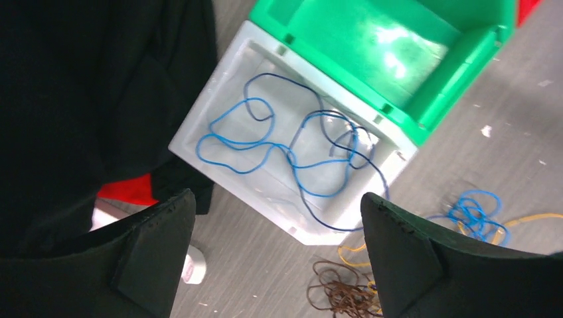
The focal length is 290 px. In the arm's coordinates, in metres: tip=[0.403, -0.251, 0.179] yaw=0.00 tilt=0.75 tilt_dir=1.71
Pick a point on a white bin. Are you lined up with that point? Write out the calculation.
White bin: pixel (264, 49)
Spot straight below the gripper: (298, 157)
Offset right in the image ~ -0.020 m
Offset up in the image ~ 0.092 m
Image right, in the arm's axes = (cos(yaw), sin(yaw)) = (cos(0.00), sin(0.00)) = (1.000, 0.000)
Image up, in the arm's axes = (-sin(yaw), cos(yaw)) = (0.000, 1.000)
Move = offset right * image right + offset up * image up = -0.020 * (1.000, 0.000) + 0.092 * (0.000, 1.000) = (-0.020, 0.092) m
Goal = tip + move = (0.403, -0.251) + (-0.020, 0.092) = (0.383, -0.159) m
Distance to move = sqrt((-0.020)**2 + 0.092**2) = 0.094 m
Lined up (within 0.02 m)? 0.094 >= 0.02, so no
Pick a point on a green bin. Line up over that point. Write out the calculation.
Green bin: pixel (405, 50)
Spot straight below the gripper: (298, 157)
Offset right in the image ~ 0.102 m
Offset up in the image ~ 0.106 m
Image right, in the arm's axes = (cos(yaw), sin(yaw)) = (cos(0.00), sin(0.00)) = (1.000, 0.000)
Image up, in the arm's axes = (-sin(yaw), cos(yaw)) = (0.000, 1.000)
Move = offset right * image right + offset up * image up = 0.102 * (1.000, 0.000) + 0.106 * (0.000, 1.000) = (0.102, 0.106) m
Goal = tip + move = (0.403, -0.251) + (0.102, 0.106) = (0.505, -0.145) m
Distance to move = sqrt(0.102**2 + 0.106**2) = 0.147 m
Lined up to begin with (within 0.02 m)? 0.147 >= 0.02, so no
